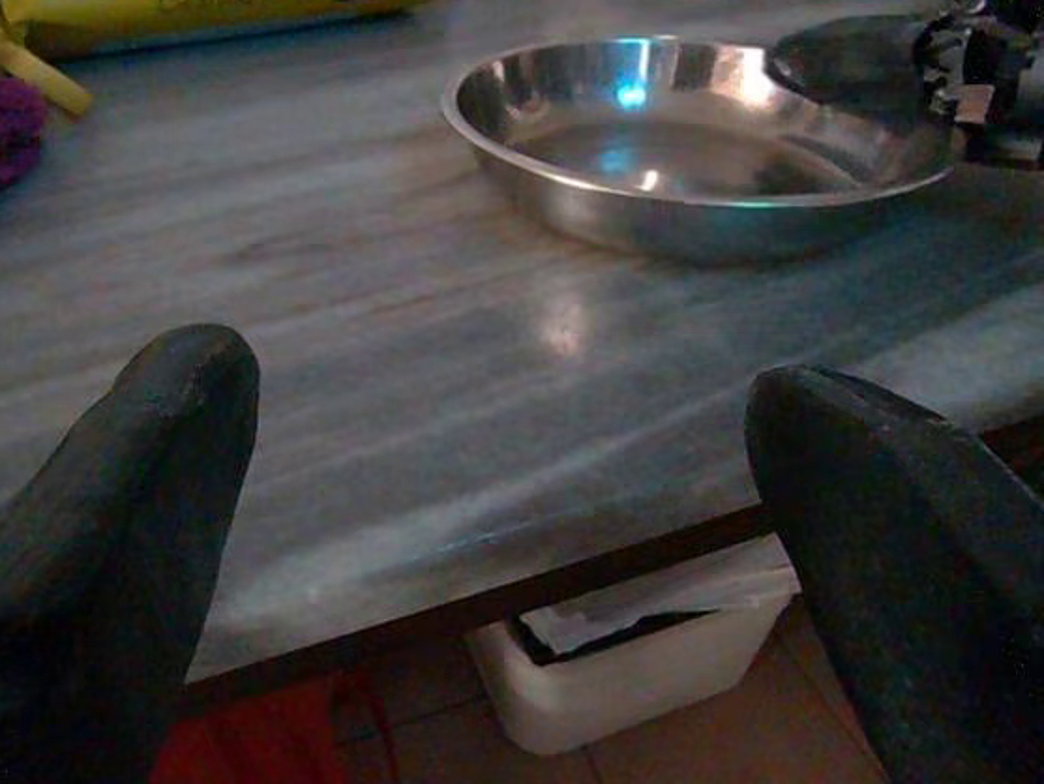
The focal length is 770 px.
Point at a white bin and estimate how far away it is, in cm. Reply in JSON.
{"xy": [559, 708], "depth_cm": 73.1}
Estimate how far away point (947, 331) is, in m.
0.176
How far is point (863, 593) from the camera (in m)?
0.075
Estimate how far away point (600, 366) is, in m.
0.168
